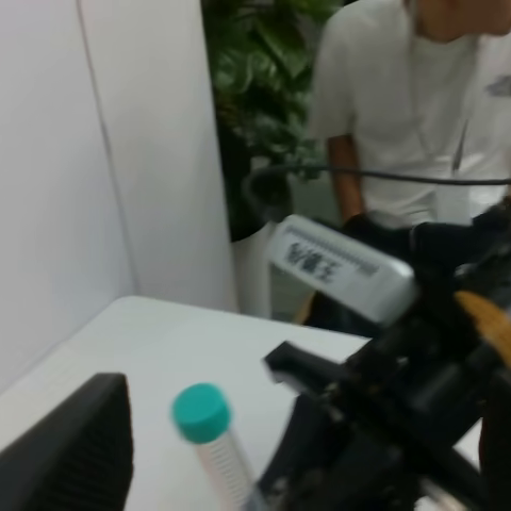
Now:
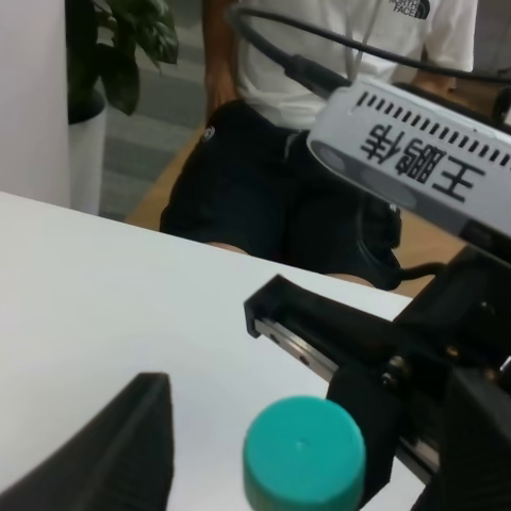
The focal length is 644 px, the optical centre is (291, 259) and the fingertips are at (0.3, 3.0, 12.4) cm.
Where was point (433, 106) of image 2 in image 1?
[319, 229]
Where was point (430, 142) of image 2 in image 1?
[316, 250]
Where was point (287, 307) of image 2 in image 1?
[289, 360]
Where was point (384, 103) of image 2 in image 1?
[294, 234]
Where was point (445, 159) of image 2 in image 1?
[322, 260]
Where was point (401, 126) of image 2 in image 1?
[303, 243]
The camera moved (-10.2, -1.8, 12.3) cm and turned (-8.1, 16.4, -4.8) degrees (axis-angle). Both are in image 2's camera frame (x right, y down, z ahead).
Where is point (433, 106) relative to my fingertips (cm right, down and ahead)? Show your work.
Same point in image 1: (319, 229)
Lens distortion: small
With the camera's turn undone = (319, 229) rotated by (8.1, -16.4, 4.8) degrees = (137, 128)
Disparity in x = 137 - 433 = -296 px
Pixels from centre = 137 - 291 = -154 px
Depth = (focal length * move right - pixels from centre * move ahead) / disparity = (644 * (-10.2) - (-154) * 12.3) / (-296) = (-6568.8 - (-1894.2)) / (-296) = -4674.6 / (-296) = 15.8 cm
Right of the camera = (x - centre x) * depth / focal length = (433 - 291) * 15.8 / 644 = 3.5 cm
Down from the camera = (y - centre y) * depth / focal length = (106 - 259) * 15.8 / 644 = -3.8 cm
Offset = (right, down, depth) - fingertips = (3.5, -3.8, 15.8) - (0.3, 3.0, 12.4) = (3.2, -6.8, 3.4) cm
Is that point where the fingertips would close? no
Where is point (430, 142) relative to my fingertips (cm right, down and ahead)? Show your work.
Same point in image 1: (316, 250)
Lens distortion: small
With the camera's turn undone = (316, 250) rotated by (8.1, -16.4, 4.8) degrees = (132, 150)
Disparity in x = 132 - 430 = -298 px
Pixels from centre = 132 - 291 = -159 px
Depth = (focal length * move right - pixels from centre * move ahead) / disparity = (644 * (-10.2) - (-159) * 12.3) / (-298) = (-6568.8 - (-1955.7)) / (-298) = -4613.1 / (-298) = 15.5 cm
Right of the camera = (x - centre x) * depth / focal length = (430 - 291) * 15.5 / 644 = 3.3 cm
Down from the camera = (y - centre y) * depth / focal length = (142 - 259) * 15.5 / 644 = -2.8 cm
Offset = (right, down, depth) - fingertips = (3.3, -2.8, 15.5) - (0.3, 3.0, 12.4) = (3.0, -5.8, 3.1) cm
Is that point where the fingertips would close? no
